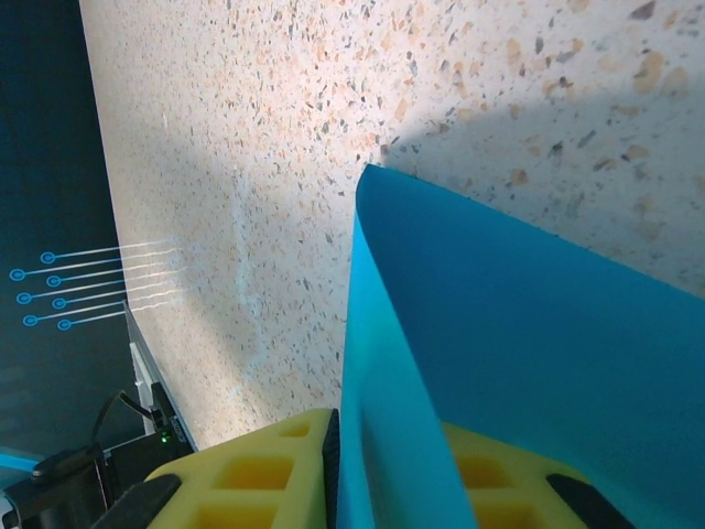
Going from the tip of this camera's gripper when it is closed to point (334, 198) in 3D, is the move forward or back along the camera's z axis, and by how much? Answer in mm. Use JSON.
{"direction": "forward", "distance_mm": 44}

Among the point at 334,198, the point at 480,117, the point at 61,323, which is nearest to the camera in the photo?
the point at 480,117

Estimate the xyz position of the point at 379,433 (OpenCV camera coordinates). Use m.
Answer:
(0.004, 0.027, 0.071)

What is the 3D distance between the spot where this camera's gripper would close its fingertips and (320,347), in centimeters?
7.3

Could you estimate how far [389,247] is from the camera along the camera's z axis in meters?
0.106

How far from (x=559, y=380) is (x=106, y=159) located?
0.612 metres

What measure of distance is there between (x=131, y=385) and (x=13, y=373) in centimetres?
16.8

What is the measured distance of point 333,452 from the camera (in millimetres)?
77

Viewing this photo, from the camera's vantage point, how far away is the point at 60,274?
0.624 m

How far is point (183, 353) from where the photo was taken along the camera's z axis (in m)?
0.382

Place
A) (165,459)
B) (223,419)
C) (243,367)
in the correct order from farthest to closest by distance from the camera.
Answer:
(165,459) → (223,419) → (243,367)

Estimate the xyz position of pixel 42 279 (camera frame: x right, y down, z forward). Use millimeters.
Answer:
(-449, 15, 615)

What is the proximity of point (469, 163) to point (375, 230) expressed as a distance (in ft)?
0.092

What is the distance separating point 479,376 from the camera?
95 mm

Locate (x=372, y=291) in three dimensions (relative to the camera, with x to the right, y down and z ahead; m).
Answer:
(0.004, 0.004, 0.082)

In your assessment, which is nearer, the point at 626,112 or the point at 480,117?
the point at 626,112

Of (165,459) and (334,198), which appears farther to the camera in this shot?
(165,459)

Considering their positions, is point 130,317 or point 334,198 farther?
point 130,317

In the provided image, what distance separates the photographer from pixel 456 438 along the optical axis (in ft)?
0.242

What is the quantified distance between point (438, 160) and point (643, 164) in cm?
4.3

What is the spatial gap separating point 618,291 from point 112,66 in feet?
1.532

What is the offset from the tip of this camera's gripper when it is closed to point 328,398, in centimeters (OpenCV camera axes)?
(-1.1, 1.5, 7.3)

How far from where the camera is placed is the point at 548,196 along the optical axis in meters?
0.079

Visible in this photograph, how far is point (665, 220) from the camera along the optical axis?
65 millimetres

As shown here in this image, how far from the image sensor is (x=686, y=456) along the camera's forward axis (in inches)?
2.65

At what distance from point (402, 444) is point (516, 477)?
0.056ft

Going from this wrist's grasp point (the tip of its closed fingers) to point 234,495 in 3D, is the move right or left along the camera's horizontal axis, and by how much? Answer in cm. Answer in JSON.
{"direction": "left", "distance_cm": 1.8}
